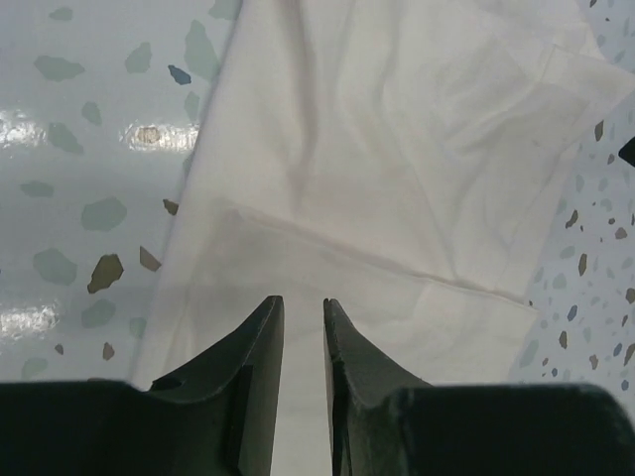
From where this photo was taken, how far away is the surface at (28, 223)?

16.5 centimeters from the camera.

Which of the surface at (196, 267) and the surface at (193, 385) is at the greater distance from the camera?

That would be the surface at (196, 267).

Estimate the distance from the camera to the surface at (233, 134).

Depth: 19.8 centimeters.

